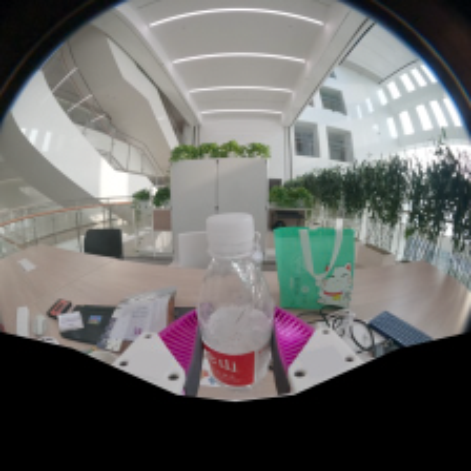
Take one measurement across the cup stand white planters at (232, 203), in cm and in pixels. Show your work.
True span: about 150.5 cm
Edges: (172, 208), (268, 201)
Apparent span = sqrt((268 - 172)^2 + (208 - 201)^2) = 96 px
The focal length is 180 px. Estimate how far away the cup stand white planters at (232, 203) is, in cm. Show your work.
Depth = focal length * true span / apparent span = 180 * 150.5 / 96 = 282.2 cm
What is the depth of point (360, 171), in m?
2.511
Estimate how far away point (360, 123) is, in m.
4.260
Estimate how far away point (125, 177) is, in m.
4.058
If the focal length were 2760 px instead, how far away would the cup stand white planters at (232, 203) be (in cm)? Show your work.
Depth = focal length * true span / apparent span = 2760 * 150.5 / 96 = 4326.9 cm
